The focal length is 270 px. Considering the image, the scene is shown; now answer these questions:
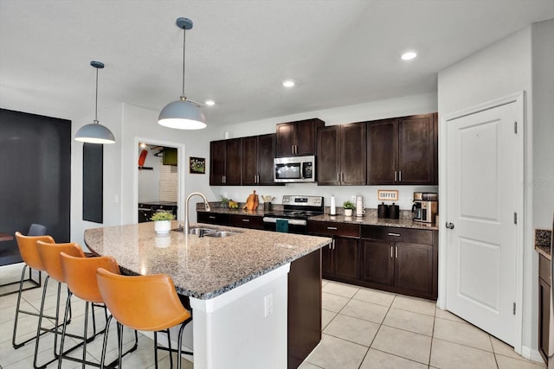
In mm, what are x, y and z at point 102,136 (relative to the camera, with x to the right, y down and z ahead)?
(-1840, -502, 2816)

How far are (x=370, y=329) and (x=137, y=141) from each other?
3.95 metres

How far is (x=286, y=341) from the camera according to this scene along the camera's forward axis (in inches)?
69.9

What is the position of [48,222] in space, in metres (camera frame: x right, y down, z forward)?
(-4.12, 0.69, 4.82)

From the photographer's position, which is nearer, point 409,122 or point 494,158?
point 494,158

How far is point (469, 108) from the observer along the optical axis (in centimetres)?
253

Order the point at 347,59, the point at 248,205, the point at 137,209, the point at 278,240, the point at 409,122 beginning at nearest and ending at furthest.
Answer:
the point at 278,240, the point at 347,59, the point at 409,122, the point at 137,209, the point at 248,205

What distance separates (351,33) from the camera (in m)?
2.18

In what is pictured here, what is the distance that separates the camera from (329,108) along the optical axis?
4.31m

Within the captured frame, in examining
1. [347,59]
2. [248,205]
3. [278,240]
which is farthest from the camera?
[248,205]

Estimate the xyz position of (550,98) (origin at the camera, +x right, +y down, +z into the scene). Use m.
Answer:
(2.04, -0.65, 1.99)

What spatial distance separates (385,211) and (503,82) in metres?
1.99

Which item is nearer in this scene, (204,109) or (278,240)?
(278,240)

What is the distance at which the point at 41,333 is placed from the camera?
2.41 m

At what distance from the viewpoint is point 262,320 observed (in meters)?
1.54

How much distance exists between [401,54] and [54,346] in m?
3.94

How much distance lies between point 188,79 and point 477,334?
387 centimetres

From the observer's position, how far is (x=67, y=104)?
411cm

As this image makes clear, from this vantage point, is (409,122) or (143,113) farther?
(143,113)

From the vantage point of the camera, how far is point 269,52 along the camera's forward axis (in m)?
2.47

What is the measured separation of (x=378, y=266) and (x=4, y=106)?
6060 mm

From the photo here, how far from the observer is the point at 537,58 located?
2.03 meters

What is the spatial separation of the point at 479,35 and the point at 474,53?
31cm
